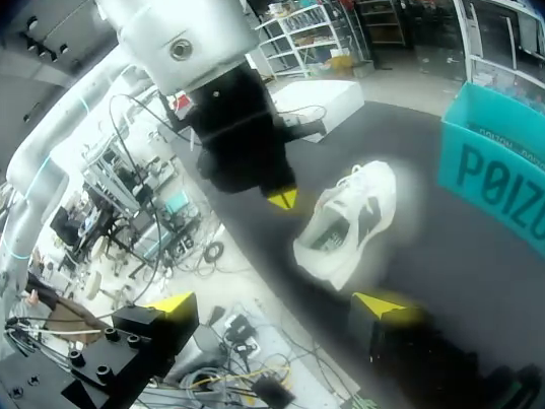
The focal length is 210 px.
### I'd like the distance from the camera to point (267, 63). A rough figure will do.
446 cm

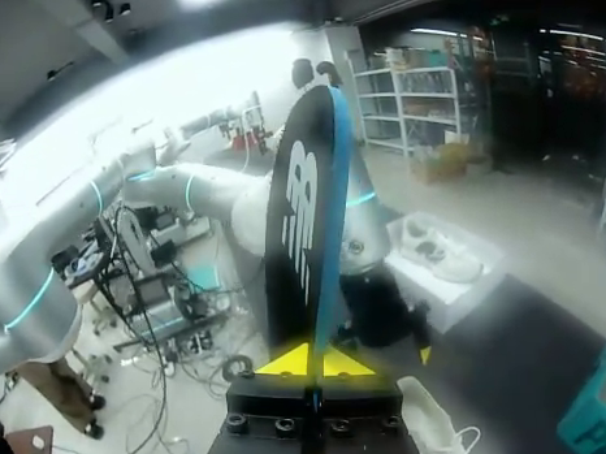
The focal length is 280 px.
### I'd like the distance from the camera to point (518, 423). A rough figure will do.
30 cm

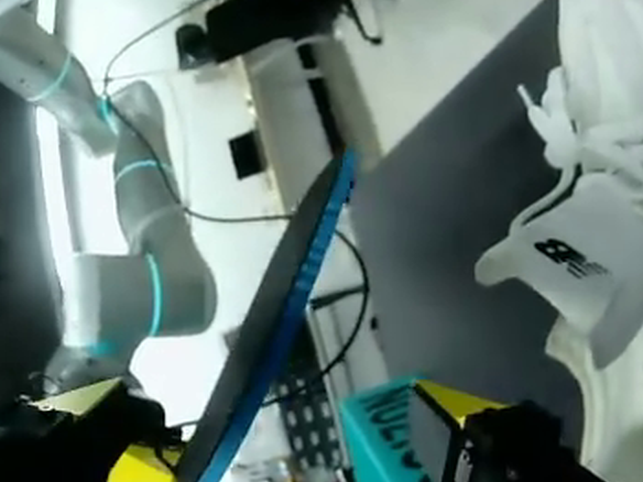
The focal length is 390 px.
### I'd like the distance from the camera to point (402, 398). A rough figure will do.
59 cm

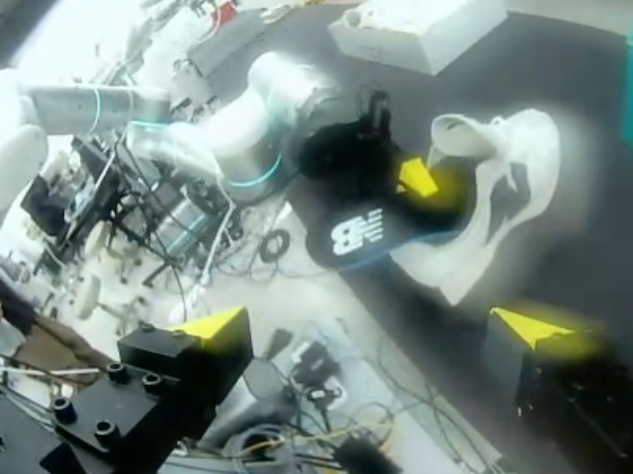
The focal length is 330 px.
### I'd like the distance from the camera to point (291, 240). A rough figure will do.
173 cm

